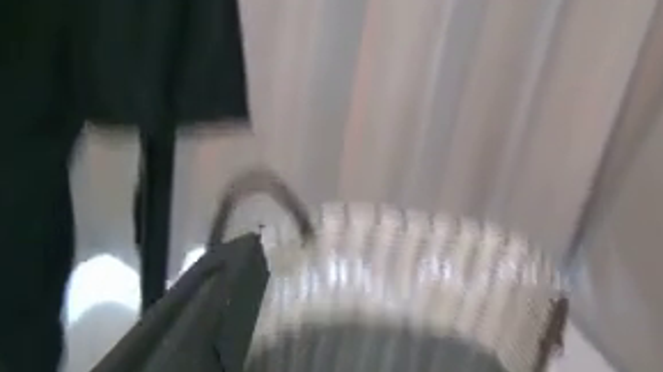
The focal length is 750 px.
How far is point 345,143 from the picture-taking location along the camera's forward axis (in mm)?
1372

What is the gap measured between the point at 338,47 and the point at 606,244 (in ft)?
2.241

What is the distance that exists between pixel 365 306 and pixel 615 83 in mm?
829

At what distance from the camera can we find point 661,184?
54.22 inches

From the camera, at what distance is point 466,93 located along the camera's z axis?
1382 millimetres

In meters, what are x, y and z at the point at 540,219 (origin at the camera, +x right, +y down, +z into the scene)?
(0.448, 0.068, 1.577)

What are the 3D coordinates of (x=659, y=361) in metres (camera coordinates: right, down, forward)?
(0.616, 0.328, 1.312)

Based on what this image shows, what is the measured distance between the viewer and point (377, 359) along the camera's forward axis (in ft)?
3.073

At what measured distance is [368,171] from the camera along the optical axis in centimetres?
141.3

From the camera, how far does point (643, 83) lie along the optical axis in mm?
1440

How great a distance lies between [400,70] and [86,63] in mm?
908

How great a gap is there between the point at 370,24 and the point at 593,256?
2.229 feet

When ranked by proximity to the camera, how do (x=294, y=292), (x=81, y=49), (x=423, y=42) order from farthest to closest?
(x=423, y=42), (x=294, y=292), (x=81, y=49)

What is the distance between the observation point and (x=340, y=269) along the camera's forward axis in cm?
86.4

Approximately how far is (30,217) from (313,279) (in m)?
0.332

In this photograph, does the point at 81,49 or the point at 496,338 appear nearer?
the point at 81,49

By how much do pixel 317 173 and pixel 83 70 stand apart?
929mm

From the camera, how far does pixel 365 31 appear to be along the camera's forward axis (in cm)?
128.0

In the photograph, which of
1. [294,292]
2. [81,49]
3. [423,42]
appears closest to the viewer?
[81,49]

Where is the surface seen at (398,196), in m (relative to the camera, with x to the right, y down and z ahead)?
(0.130, 0.020, 1.455)

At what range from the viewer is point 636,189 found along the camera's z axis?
4.710 ft

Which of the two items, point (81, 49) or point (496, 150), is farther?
point (496, 150)

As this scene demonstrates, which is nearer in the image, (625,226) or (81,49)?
(81,49)
